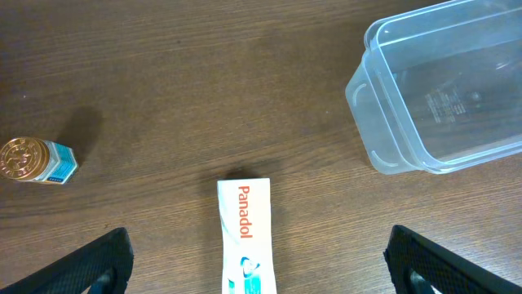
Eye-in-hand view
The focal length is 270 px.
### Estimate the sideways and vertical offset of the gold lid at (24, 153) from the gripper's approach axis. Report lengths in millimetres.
left: 209 millimetres / down: 35 millimetres

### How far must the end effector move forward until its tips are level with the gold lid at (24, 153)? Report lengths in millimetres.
134 millimetres

